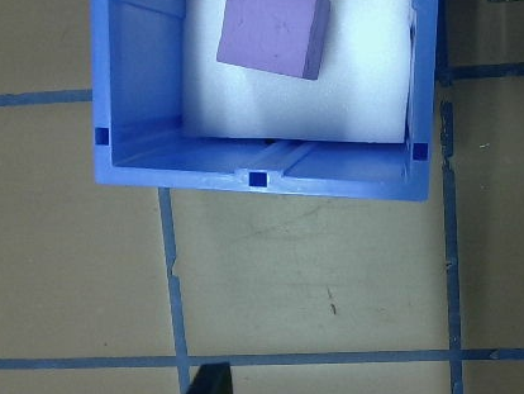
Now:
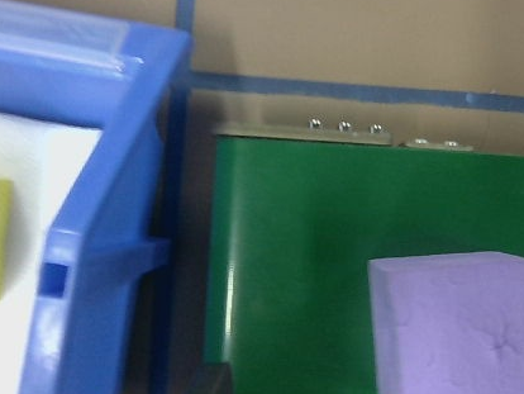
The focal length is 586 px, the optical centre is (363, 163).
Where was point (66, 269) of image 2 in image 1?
out of view
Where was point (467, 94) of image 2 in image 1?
out of view
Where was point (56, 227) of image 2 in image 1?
out of view
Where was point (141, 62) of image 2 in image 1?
out of view
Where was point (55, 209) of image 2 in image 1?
out of view
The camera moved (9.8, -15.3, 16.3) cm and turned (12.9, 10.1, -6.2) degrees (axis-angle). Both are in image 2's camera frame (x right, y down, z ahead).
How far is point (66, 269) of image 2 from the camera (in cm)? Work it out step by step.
Same point in image 1: out of view, so can't triangulate
Depth ≈ 18.6 cm
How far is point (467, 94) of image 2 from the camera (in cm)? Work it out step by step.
Same point in image 1: out of view, so can't triangulate
Depth ≈ 34.2 cm
